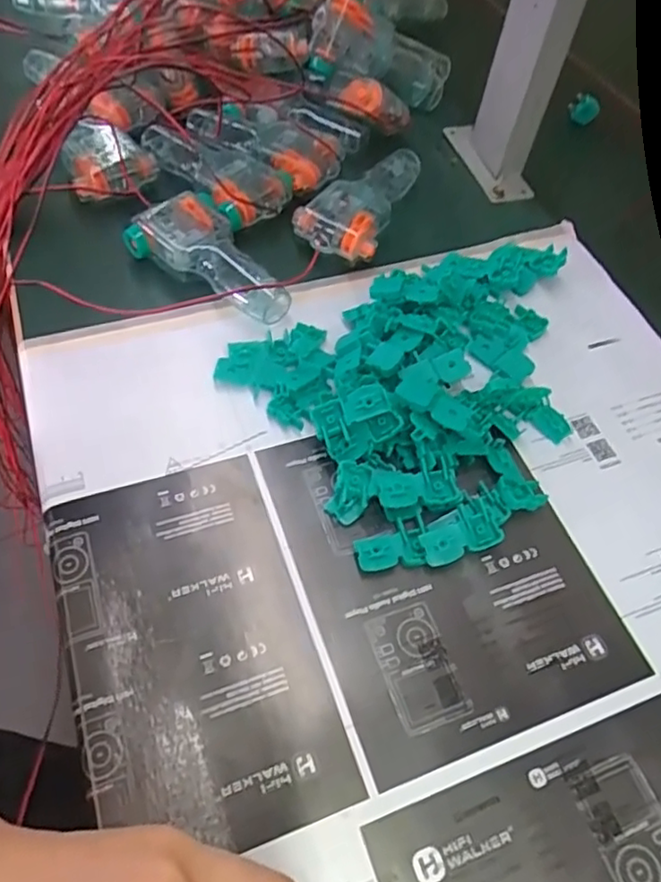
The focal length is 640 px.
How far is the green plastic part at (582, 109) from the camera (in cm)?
60.6
